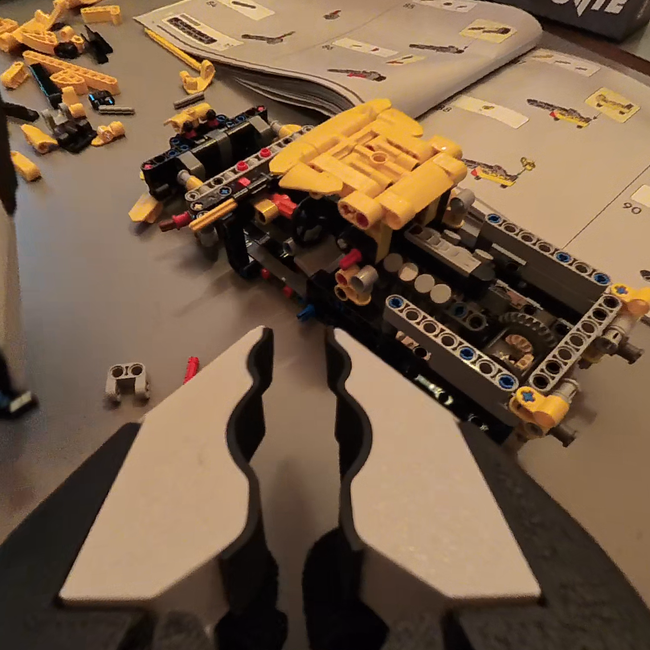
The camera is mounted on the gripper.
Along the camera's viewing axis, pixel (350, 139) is 19.5 cm out.
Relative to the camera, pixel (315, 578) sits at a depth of 14.9 cm.
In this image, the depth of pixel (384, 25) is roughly 39.4 cm.
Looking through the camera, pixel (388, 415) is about 9.6 cm away.
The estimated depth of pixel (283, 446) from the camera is 18.0 cm.
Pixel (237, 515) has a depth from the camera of 7.1 cm.
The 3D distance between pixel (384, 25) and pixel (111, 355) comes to 34.1 cm.
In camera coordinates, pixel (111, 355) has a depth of 20.4 cm.
